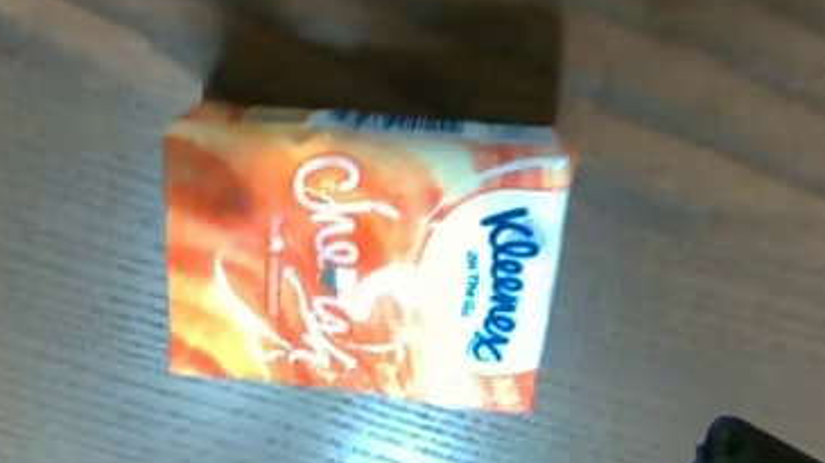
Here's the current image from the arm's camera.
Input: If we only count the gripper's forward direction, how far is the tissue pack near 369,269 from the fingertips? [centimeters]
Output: Roughly 4.6 cm
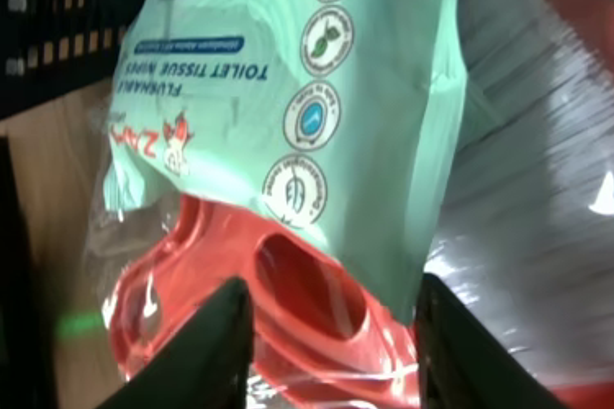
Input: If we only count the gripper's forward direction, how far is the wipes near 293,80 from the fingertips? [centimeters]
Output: Roughly 4.2 cm
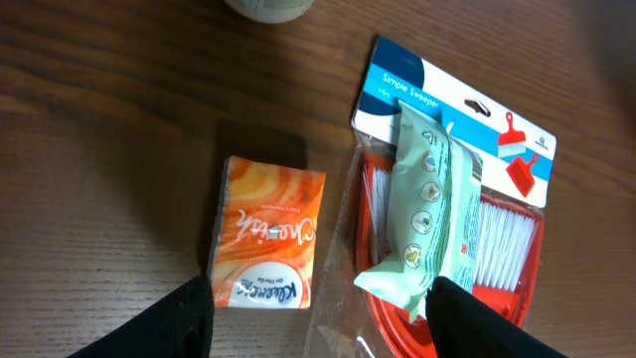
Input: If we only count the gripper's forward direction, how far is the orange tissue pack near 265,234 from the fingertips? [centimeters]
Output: Roughly 6.1 cm
